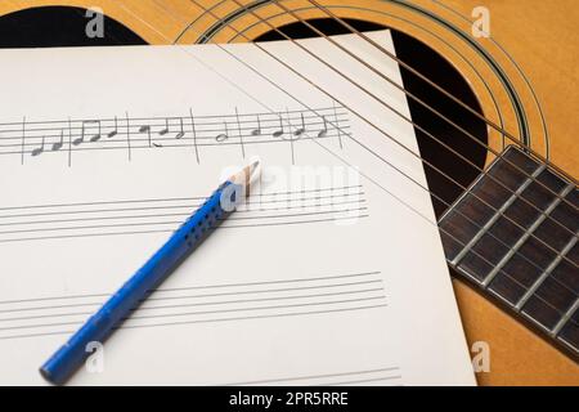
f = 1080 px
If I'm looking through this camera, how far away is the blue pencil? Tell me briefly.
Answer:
Approximately 48.2cm.
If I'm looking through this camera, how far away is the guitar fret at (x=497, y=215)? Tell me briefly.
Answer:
Approximately 51.0cm.
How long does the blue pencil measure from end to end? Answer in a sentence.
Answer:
It's 13.5cm long.
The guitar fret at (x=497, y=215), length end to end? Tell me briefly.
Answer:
Probably 6.3cm.
